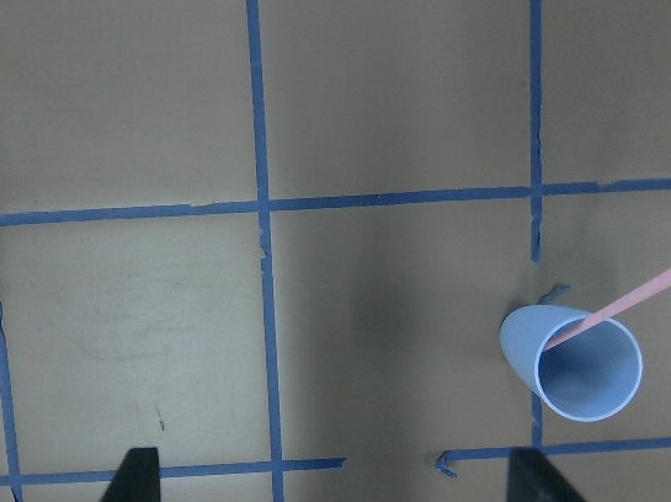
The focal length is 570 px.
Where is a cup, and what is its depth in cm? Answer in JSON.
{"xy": [578, 366], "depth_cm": 47.9}
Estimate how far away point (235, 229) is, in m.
0.51
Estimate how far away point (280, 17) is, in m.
0.49
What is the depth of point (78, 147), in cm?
49.7
